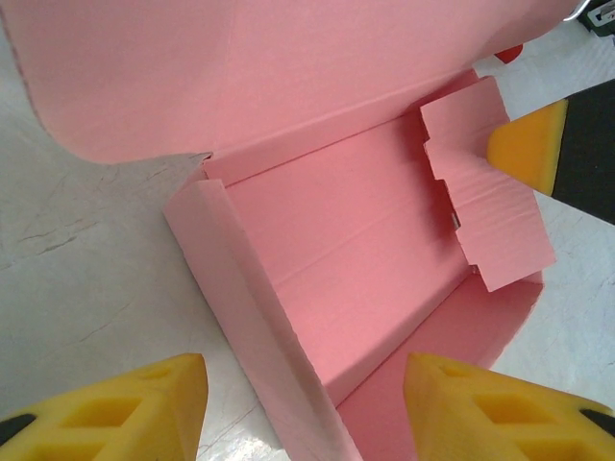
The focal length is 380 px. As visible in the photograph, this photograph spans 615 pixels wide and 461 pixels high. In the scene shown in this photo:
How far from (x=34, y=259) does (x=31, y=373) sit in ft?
0.10

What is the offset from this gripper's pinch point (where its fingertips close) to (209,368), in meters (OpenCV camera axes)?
(-0.032, 0.011, 0.035)

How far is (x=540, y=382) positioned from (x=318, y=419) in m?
0.23

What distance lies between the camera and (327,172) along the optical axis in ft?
0.54

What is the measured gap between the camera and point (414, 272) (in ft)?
0.62

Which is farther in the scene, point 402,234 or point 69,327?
point 402,234

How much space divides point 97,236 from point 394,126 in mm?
144

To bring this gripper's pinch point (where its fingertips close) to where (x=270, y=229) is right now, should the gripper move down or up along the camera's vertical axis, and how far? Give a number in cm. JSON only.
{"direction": "up", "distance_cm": 3.6}

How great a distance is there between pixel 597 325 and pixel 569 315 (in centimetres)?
5.5

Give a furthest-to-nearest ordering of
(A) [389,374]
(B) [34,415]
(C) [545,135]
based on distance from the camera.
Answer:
1. (A) [389,374]
2. (C) [545,135]
3. (B) [34,415]

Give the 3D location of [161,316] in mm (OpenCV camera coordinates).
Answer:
(-45, 27, 121)

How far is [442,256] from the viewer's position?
0.660ft

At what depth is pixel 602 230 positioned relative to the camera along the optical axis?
0.35 meters

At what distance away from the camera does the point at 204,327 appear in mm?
129

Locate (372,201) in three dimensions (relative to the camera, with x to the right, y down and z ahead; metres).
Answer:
(0.033, -0.014, 0.178)

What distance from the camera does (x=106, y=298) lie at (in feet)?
0.37

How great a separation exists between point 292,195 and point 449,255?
10.1 centimetres

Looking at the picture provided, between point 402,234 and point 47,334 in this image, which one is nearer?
point 47,334

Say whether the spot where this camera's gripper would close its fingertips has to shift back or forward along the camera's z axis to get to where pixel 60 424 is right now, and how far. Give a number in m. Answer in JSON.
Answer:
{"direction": "back", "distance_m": 0.032}

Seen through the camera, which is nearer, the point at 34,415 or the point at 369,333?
the point at 34,415

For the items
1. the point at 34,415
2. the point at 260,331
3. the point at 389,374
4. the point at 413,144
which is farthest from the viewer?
the point at 413,144

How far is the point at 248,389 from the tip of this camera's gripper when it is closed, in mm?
51

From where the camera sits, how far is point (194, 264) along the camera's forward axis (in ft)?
0.39

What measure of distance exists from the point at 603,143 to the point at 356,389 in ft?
0.43

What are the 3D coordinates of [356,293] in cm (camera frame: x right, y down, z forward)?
(2.4, 2.7, 16.8)

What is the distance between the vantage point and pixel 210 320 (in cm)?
13.0

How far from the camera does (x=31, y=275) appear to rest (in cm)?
10.3
